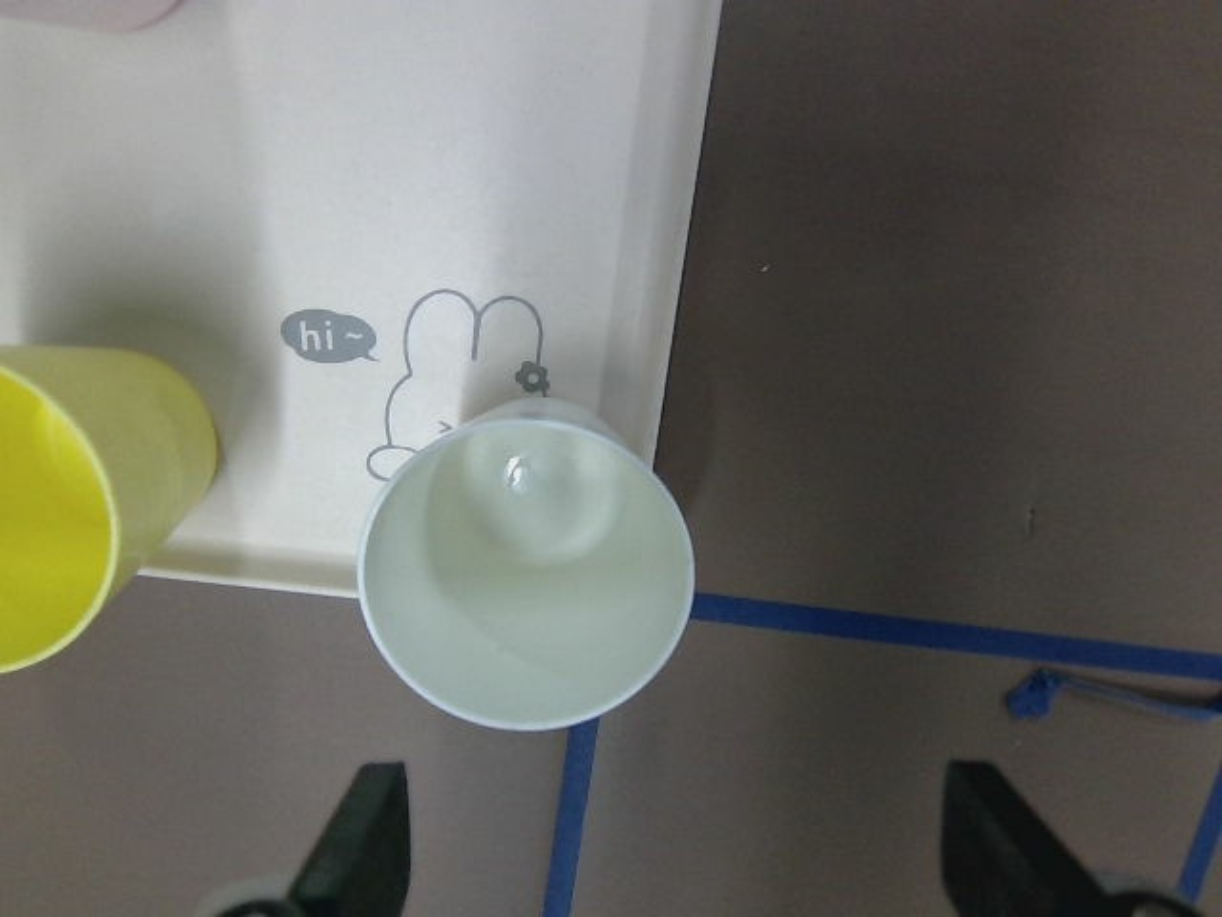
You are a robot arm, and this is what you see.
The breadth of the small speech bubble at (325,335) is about 1.6 centimeters.
